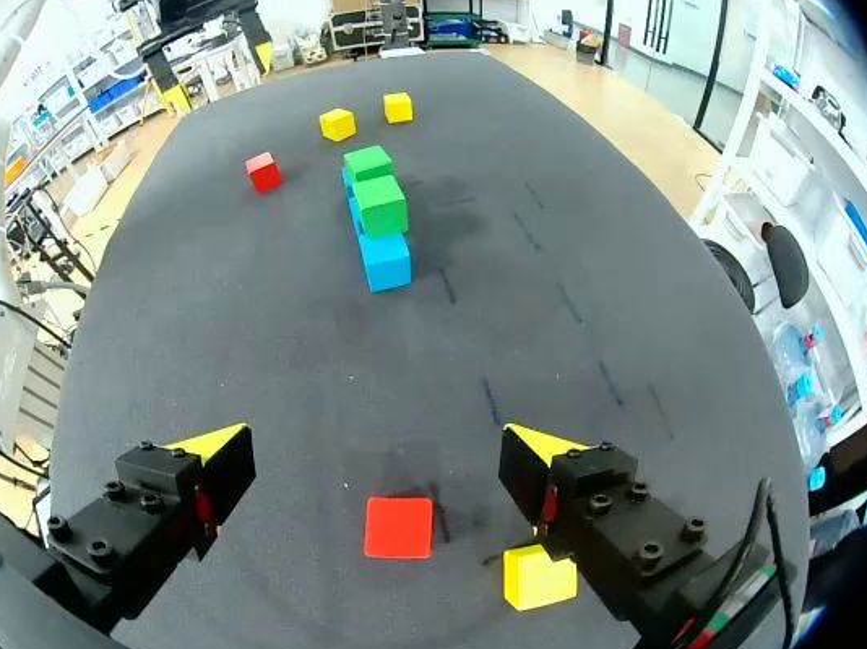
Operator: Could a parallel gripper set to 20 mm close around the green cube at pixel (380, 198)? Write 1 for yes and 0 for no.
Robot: 0
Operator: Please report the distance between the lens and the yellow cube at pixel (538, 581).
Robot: 129 mm.
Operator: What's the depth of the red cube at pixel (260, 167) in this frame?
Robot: 311 mm.
